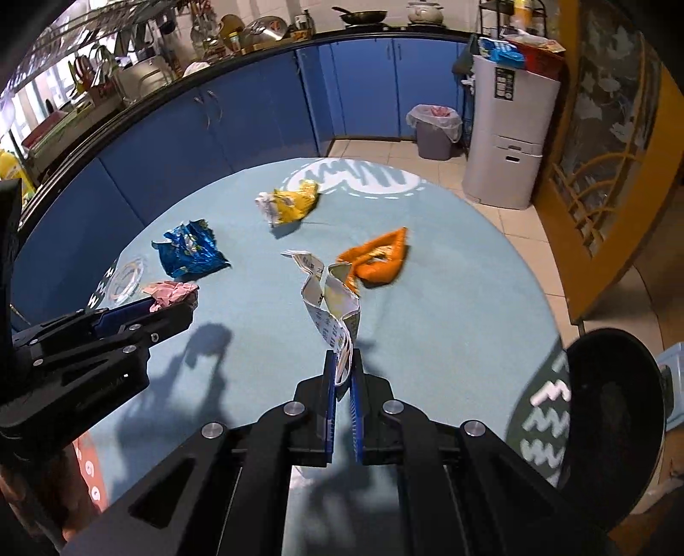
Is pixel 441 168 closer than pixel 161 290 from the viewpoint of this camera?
No

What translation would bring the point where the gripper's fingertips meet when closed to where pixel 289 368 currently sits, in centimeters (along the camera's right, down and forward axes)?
(-3.7, 1.7, 4.2)

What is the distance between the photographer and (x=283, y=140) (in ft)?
3.393

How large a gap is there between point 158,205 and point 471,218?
663 millimetres

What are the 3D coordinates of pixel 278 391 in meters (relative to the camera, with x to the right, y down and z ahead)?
(-0.043, 0.068, 0.163)

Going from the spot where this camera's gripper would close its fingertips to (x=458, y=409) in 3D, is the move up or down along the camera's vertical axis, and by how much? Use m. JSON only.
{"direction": "down", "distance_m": 0.037}

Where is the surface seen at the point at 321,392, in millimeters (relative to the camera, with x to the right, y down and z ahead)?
(-7, 36, 87)

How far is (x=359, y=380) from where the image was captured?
0.310ft

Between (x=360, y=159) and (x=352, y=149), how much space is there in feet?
0.523

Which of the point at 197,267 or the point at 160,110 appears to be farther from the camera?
the point at 160,110

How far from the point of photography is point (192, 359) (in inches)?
7.24

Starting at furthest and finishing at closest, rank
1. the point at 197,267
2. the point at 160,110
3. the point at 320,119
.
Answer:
1. the point at 320,119
2. the point at 160,110
3. the point at 197,267

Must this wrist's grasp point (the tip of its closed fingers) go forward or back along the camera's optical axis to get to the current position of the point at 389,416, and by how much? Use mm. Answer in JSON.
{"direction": "back", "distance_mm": 55}

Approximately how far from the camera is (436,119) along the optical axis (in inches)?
44.95

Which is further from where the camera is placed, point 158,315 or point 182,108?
point 182,108

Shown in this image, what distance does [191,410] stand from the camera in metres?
0.158

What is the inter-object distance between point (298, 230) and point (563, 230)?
111.1 centimetres

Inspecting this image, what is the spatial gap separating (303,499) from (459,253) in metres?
0.217

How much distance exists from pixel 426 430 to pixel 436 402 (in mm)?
90

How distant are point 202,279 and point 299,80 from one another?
1.317m

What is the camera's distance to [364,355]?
0.558ft

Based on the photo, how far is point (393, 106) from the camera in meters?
1.334

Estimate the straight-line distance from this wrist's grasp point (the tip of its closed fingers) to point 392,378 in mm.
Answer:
46

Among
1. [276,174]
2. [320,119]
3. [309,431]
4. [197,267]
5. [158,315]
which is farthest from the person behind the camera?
[320,119]

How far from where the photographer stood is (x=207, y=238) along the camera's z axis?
23.3 cm

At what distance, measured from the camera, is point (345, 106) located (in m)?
1.416

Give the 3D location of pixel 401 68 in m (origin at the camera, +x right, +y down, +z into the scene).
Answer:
(0.343, -1.293, 1.094)
